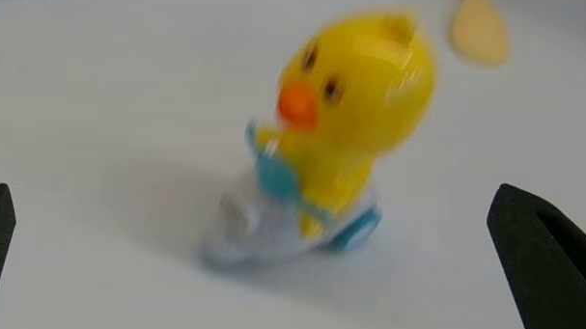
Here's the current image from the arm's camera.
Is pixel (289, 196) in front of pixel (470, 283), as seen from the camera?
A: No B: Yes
B: Yes

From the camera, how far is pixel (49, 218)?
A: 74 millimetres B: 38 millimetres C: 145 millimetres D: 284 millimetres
D: 284 millimetres

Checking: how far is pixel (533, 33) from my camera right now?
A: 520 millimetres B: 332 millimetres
A: 520 millimetres

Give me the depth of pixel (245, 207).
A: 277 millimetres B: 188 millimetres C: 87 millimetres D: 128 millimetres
A: 277 millimetres

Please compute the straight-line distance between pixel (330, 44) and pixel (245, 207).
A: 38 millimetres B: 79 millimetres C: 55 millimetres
B: 79 millimetres

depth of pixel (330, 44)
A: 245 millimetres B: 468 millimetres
A: 245 millimetres

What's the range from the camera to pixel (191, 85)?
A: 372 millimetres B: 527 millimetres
A: 372 millimetres

